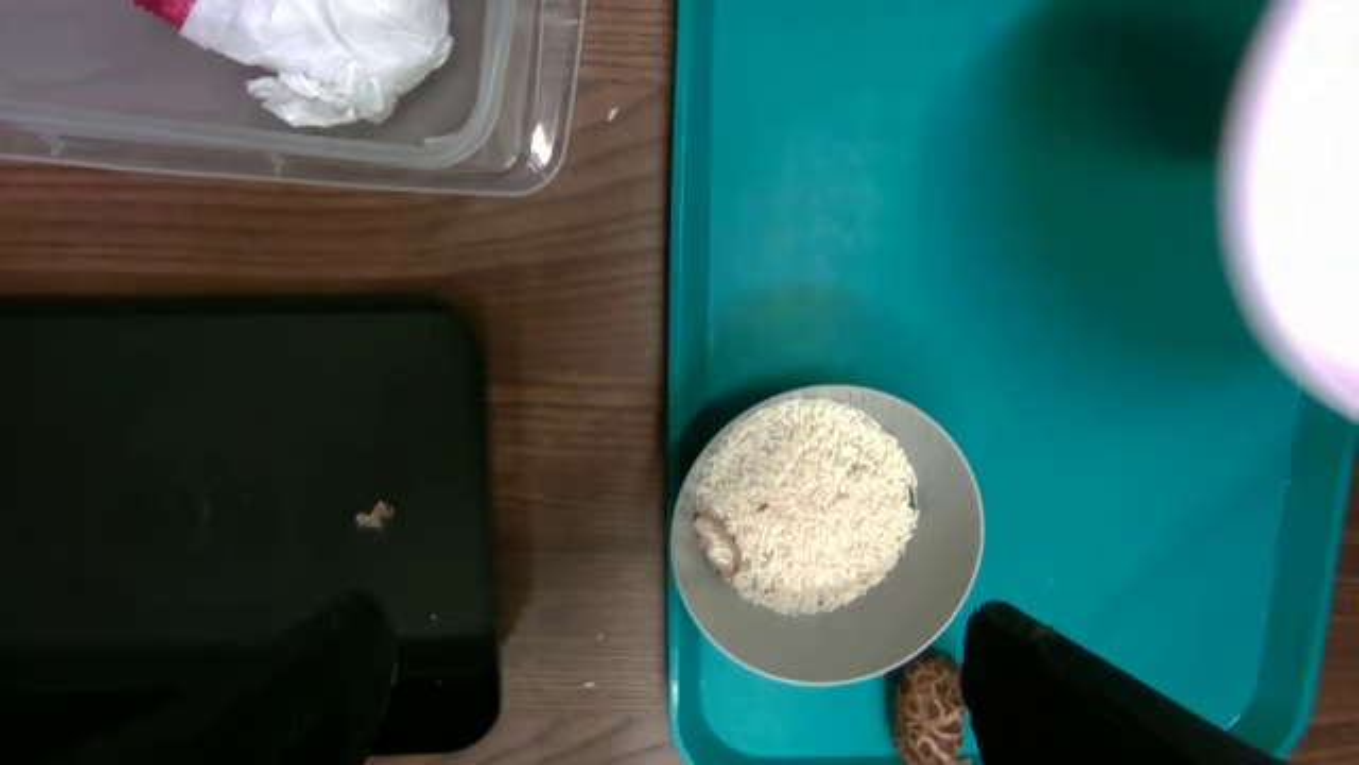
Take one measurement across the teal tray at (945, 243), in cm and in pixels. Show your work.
Real size ≈ 28.0 cm
Edges: (669, 377), (1283, 377)
Size in pixels = 1283 − 669 = 614 px
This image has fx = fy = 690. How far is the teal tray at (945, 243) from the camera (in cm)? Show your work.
Depth = focal length × real size ÷ size in pixels = 690 × 28.0 ÷ 614 = 31.5 cm
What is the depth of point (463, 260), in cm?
28.6
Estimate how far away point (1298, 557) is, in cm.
31.8
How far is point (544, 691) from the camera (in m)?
0.318
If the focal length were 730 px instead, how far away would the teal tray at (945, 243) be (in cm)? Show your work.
Depth = focal length × real size ÷ size in pixels = 730 × 28.0 ÷ 614 = 33.3 cm
